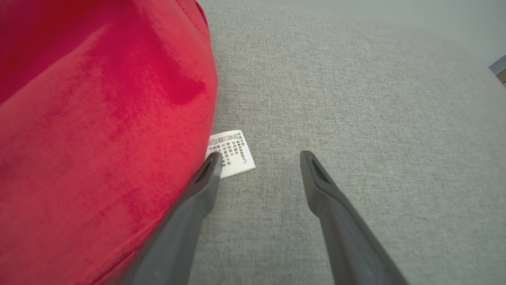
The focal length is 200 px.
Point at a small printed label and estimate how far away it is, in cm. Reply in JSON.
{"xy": [231, 152], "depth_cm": 11.1}
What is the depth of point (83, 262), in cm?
7.8
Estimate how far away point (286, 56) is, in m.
0.160
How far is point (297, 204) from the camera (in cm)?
10.2
